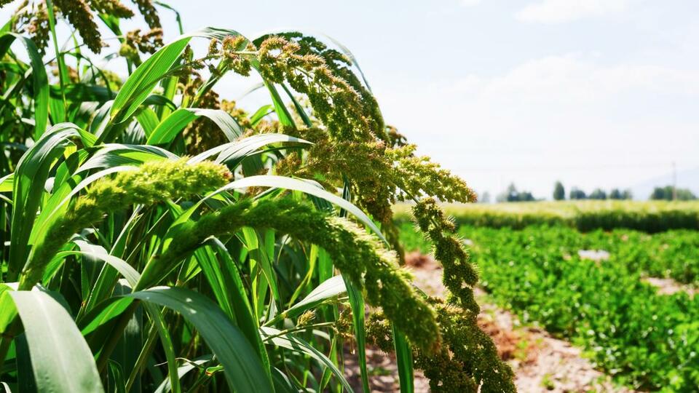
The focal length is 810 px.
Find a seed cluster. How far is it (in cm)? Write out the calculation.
Pixel: (121, 198)
Edge pixels: (22, 271), (223, 166)
Apparent size = √((223 − 22)² + (271 − 166)²) = 227 px
Real size ≈ 18.3 cm
Depth = focal length × real size ÷ apparent size = 810 × 18.3 ÷ 227 = 65.3 cm
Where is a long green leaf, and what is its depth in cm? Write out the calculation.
Pixel: (33, 190)
Edge pixels: (9, 279), (56, 124)
Apparent size = √((56 − 9)² + (279 − 124)²) = 162 px
Real size ≈ 16.6 cm
Depth = focal length × real size ÷ apparent size = 810 × 16.6 ÷ 162 = 83.0 cm
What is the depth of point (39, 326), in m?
0.594
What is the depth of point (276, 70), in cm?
86.5
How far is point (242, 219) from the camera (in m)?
0.657
